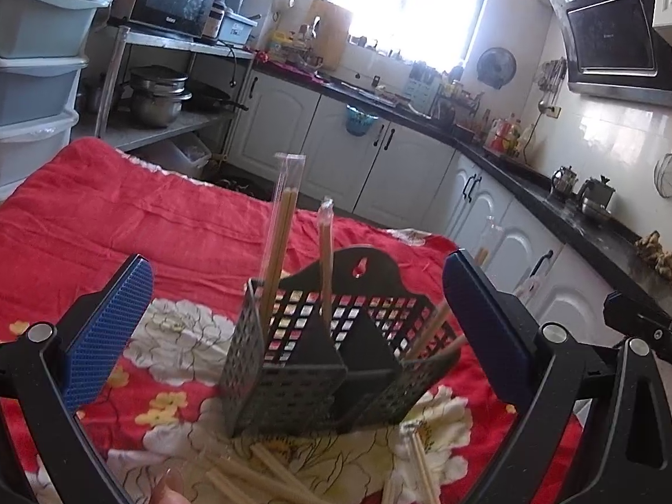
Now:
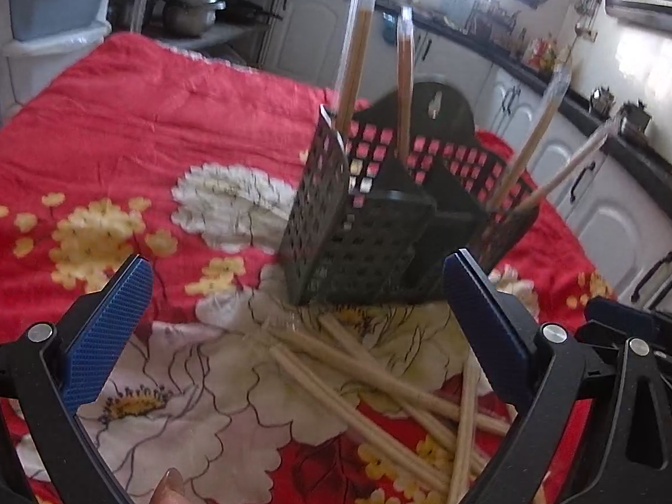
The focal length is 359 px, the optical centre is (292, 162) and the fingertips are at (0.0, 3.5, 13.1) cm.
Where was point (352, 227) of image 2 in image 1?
[272, 387]
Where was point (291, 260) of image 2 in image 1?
[227, 396]
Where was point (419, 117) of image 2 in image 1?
[343, 281]
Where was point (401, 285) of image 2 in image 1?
[329, 415]
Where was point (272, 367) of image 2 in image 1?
[208, 486]
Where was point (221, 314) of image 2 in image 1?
[164, 444]
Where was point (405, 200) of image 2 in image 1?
[319, 368]
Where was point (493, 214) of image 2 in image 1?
[411, 364]
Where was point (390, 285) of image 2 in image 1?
[316, 419]
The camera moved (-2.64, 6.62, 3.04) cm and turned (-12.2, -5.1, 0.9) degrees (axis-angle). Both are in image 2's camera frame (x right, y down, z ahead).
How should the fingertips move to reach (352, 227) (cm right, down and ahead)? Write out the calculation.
Match in image 1: (272, 387)
Lens distortion: too large to triangulate
Depth by eye ≈ 19.9 cm
Right of the camera = (x − centre x) × depth ÷ focal length = (352 − 292) × 19.9 ÷ 359 = 3.3 cm
Down from the camera = (y − centre y) × depth ÷ focal length = (227 − 162) × 19.9 ÷ 359 = 3.6 cm
From the fingertips = (right, down, depth) − fingertips = (3.3, 3.6, 19.9) − (0.0, 3.5, 13.1) = (3.3, 0.1, 6.8) cm
Between the fingers? no
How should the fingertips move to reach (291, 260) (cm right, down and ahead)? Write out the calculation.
Match in image 1: (227, 396)
Lens distortion: too large to triangulate
Depth by eye ≈ 25.1 cm
Right of the camera ≈ 0.0 cm
Down from the camera ≈ 7.0 cm
From the fingertips = (right, down, depth) − fingertips = (0.0, 7.0, 25.1) − (0.0, 3.5, 13.1) = (0.0, 3.5, 12.0) cm
Between the fingers? no
